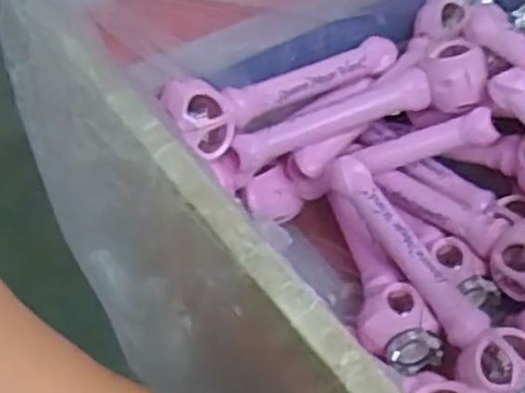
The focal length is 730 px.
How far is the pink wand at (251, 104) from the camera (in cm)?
87.6
